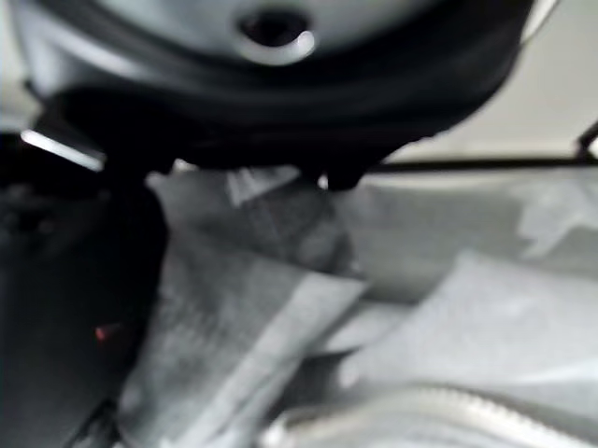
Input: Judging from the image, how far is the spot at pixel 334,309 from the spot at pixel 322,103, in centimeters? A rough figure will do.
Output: 5
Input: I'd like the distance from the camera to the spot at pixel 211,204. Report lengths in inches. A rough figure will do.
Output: 3
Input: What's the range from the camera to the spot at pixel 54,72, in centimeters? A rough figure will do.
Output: 7
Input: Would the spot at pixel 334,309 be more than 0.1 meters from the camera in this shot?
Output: No.
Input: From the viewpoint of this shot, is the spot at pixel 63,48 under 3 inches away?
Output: Yes.
